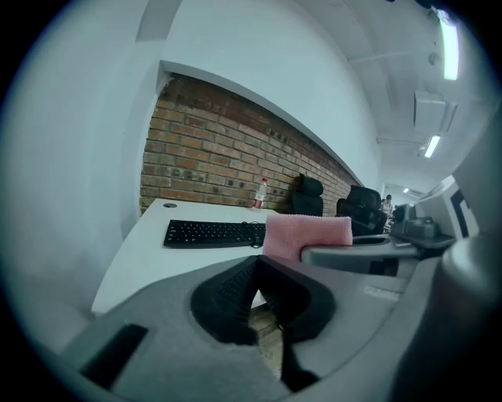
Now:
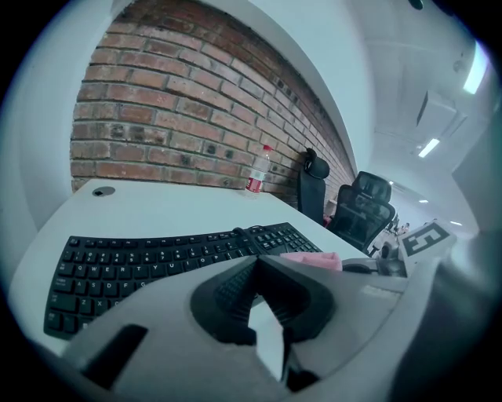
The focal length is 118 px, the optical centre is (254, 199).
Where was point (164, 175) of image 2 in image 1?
[203, 198]
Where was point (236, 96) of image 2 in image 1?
[243, 148]
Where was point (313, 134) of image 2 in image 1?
[305, 161]
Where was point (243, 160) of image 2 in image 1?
[251, 188]
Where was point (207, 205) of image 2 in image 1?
[229, 214]
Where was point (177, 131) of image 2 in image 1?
[211, 173]
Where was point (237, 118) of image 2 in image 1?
[245, 163]
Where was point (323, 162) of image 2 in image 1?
[316, 183]
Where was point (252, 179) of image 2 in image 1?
[256, 200]
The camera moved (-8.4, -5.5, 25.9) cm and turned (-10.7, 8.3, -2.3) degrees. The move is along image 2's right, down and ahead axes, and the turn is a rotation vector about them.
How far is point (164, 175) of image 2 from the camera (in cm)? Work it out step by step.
Match in image 1: (203, 198)
Lens distortion: too large to triangulate
Depth ≈ 34.8 cm
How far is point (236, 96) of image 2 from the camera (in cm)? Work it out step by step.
Match in image 1: (243, 148)
Lens distortion: too large to triangulate
Depth ≈ 36.5 cm
